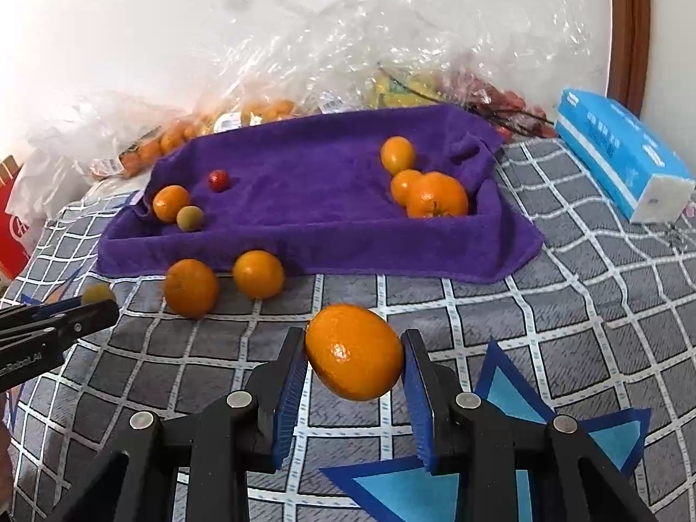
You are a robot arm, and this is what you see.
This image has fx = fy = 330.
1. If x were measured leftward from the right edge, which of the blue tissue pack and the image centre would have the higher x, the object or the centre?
The centre
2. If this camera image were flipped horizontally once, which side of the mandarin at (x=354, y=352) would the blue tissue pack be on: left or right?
Left
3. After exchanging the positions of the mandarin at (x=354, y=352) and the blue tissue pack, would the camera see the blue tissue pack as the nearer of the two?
Yes
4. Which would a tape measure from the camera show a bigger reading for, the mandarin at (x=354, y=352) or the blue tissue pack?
The blue tissue pack
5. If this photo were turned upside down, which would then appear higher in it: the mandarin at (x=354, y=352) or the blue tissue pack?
The mandarin
